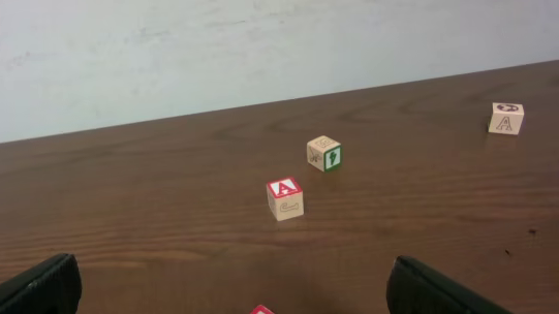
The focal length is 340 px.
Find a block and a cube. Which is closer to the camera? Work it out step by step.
Block: pixel (507, 118), depth ≈ 40.6 cm
Cube: pixel (284, 190), depth ≈ 34.4 cm
Comparison: 34.4 < 40.6
Answer: cube
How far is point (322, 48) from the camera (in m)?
0.602
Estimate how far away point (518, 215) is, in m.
0.307
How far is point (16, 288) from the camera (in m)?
0.071
